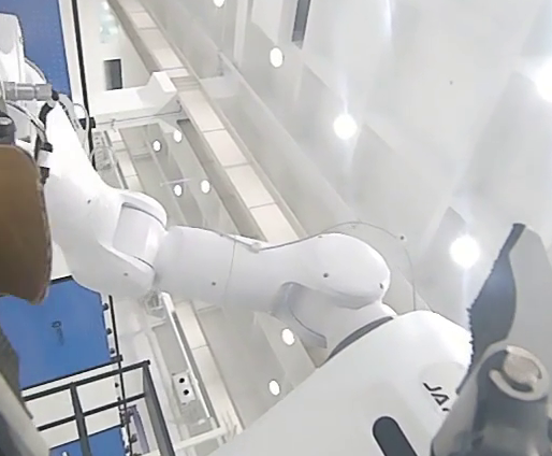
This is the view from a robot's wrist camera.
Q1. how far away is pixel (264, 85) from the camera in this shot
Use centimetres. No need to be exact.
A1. Roughly 685 centimetres from the viewpoint.

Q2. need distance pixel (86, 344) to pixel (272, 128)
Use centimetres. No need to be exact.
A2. Looks like 351 centimetres.

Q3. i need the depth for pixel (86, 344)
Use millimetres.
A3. Maybe 4781 millimetres.

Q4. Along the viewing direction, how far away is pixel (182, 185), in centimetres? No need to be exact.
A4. Somewhere near 725 centimetres.

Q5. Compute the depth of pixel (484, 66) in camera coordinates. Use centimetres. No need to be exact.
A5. Somewhere near 451 centimetres.

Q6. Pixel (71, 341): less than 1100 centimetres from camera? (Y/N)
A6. Y

